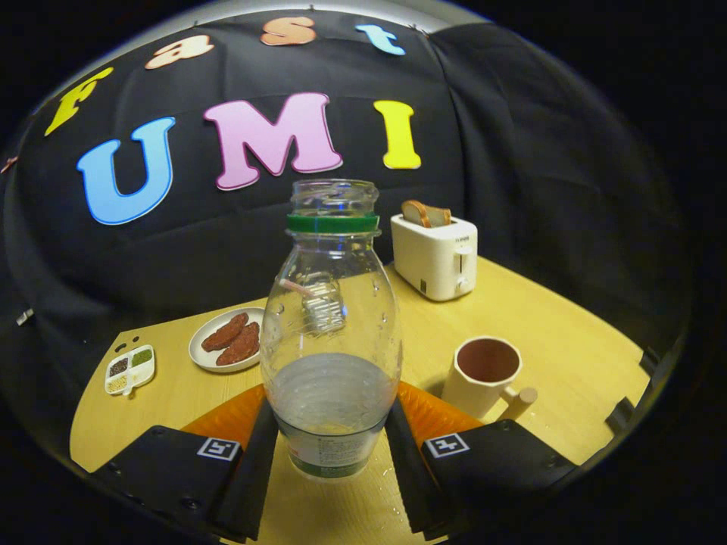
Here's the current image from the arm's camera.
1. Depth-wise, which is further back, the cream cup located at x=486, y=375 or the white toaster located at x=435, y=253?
The white toaster
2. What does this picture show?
It shows a gripper holding a clear plastic bottle, with a toaster, a mug and dishes of food around it and colourful letters on a dark backdrop.
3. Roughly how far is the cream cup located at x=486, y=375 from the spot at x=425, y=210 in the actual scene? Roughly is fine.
~38 cm
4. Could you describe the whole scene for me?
A gripper with black and orange fingers holds an open, clear plastic bottle partly filled with liquid. Behind it are a plate of browned food, a small divided dish, a toaster with bread in it and a mug. Colourful letters spelling "Fast UMI" hang on a black cloth backdrop.
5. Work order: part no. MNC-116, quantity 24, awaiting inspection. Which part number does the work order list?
The part number is MNC-116.
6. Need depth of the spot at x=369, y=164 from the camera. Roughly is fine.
~71 cm
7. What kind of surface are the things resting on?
They are on a light, wood-coloured tabletop.
